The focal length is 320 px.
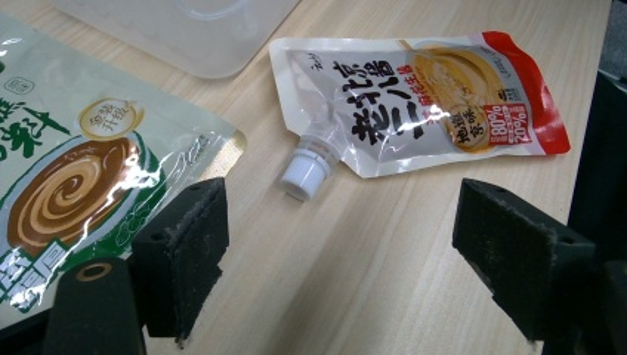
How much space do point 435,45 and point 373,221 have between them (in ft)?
0.407

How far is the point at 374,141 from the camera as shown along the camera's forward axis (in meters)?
0.162

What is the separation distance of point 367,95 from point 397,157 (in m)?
0.036

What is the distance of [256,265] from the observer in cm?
14.3

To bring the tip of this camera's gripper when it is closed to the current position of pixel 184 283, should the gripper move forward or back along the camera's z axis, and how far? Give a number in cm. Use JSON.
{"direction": "back", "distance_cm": 4.3}

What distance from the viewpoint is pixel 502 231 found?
68mm

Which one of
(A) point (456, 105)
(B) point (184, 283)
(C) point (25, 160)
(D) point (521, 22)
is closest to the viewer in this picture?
(B) point (184, 283)

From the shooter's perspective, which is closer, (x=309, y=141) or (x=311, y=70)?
(x=309, y=141)

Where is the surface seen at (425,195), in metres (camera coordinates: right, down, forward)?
(0.058, 0.009, 0.167)

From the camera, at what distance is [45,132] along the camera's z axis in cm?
14.9

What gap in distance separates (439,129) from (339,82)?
2.31 inches

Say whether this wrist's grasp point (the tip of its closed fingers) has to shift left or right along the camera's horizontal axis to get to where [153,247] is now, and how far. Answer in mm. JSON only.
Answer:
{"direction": "left", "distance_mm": 42}

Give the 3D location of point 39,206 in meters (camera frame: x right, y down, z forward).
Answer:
(-0.114, 0.012, 0.132)

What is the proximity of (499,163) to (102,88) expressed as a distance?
0.722ft

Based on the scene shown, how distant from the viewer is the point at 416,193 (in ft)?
0.547

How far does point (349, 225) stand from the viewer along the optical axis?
15.6cm

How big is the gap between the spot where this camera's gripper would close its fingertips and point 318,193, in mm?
48

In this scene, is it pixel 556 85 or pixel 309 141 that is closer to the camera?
pixel 309 141

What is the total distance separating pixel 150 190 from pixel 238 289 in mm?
60

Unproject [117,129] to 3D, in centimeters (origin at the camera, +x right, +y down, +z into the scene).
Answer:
(-9.5, -2.4, 15.5)

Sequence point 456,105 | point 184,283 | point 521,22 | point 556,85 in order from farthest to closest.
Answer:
1. point 521,22
2. point 556,85
3. point 456,105
4. point 184,283

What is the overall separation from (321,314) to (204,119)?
112 millimetres

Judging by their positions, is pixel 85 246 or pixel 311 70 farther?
pixel 311 70

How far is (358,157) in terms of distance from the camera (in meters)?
0.163

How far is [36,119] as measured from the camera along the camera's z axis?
15.3 cm

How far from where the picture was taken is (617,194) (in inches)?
9.68

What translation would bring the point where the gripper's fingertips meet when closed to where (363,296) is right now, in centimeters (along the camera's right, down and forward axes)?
(1.2, 4.5, 2.9)
